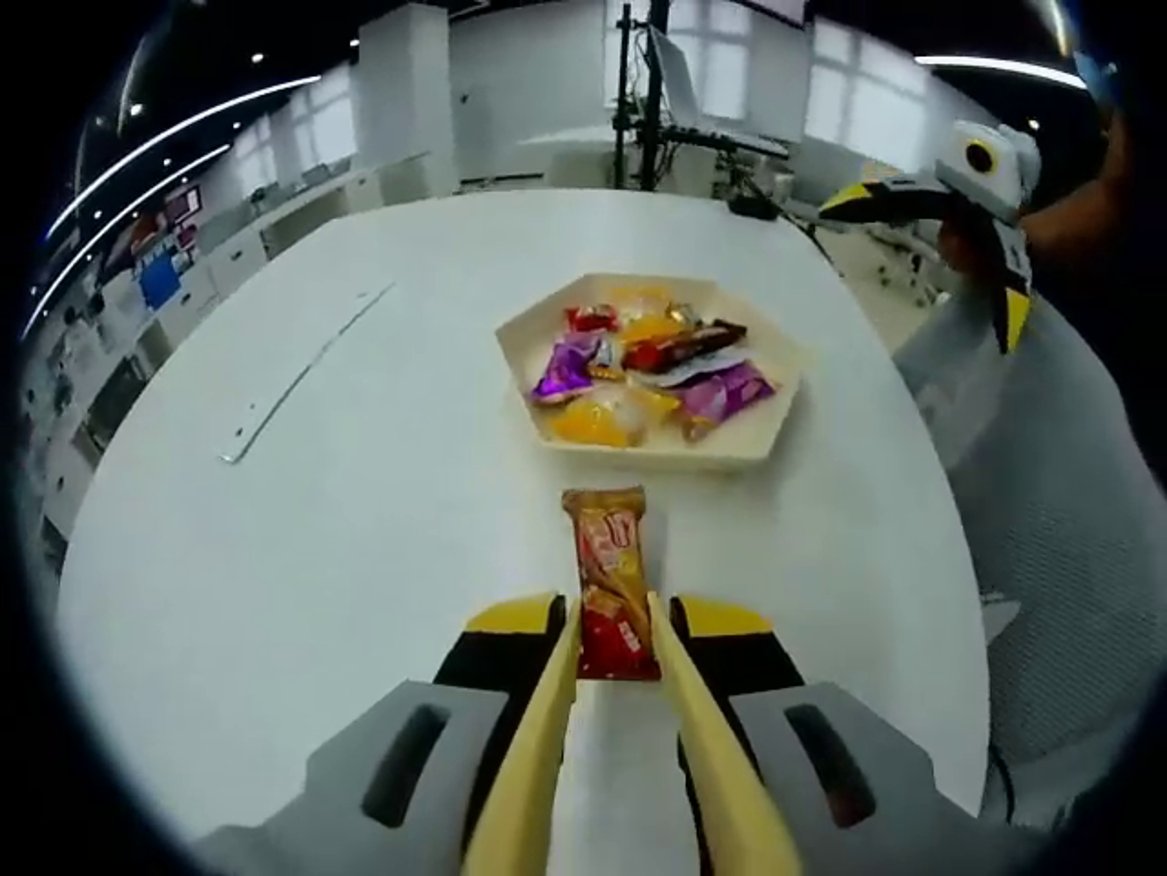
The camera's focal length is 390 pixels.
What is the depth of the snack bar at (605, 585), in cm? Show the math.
True size ~ 2.4 cm
Opposite edges: (581, 587), (645, 582)
Apparent size = sqrt((645 - 581)**2 + (587 - 582)**2) = 64 px
Depth = focal length * true size / apparent size = 390 * 2.4 / 64 = 14.6 cm
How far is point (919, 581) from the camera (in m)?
0.164
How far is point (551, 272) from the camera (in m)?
0.395
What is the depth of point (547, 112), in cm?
311.6
